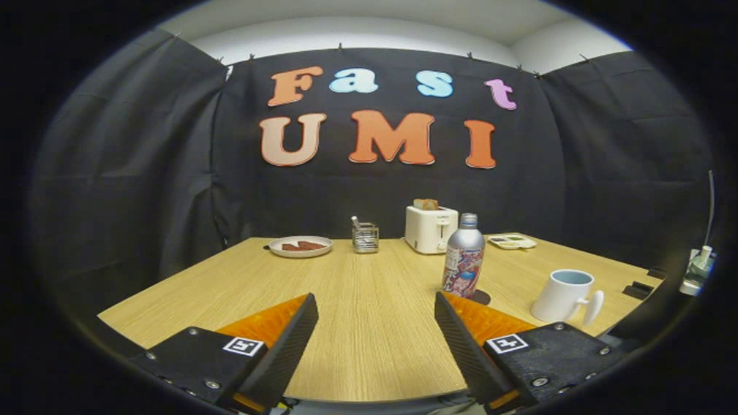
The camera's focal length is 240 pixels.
### Report the depth value at the white toaster located at (430, 227). I need it in centimeters.
Roughly 62.6 cm.

### Tell me how far into the scene the spot at pixel (467, 172) sits, measured from the camera. I need it in centimeters.
Roughly 84.7 cm.

### What depth would a depth sensor at the camera report for the silver bottle located at (463, 256)? I need it in centimeters.
Roughly 33.2 cm.

### Estimate how far from the lens the wooden table located at (347, 292) is. I need it in centimeters.
Roughly 41.4 cm.

